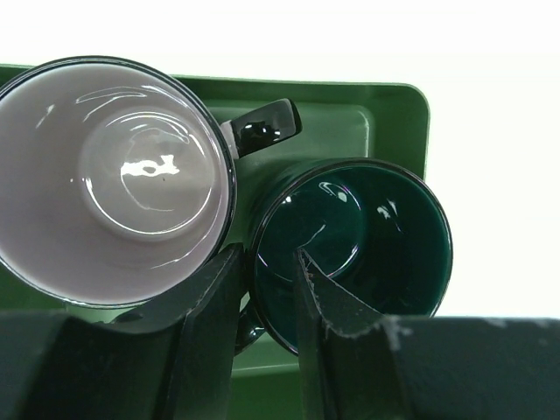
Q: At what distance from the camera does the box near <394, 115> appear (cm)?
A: Around 18.6 cm
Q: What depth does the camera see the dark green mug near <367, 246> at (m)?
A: Around 0.197 m
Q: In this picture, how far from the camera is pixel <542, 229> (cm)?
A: Around 25.4 cm
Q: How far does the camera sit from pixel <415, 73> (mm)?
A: Around 220 mm
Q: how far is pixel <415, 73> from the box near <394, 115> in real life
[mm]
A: Around 56 mm
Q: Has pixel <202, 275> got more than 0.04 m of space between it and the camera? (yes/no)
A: Yes
